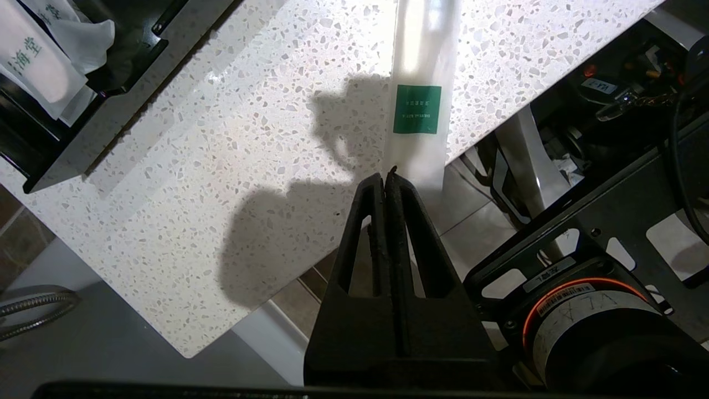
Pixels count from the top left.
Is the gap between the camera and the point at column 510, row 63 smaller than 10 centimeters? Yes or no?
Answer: no
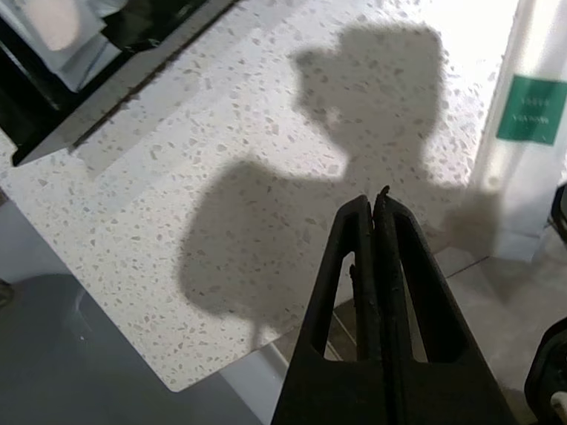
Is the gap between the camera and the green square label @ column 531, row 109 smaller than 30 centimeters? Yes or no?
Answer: yes
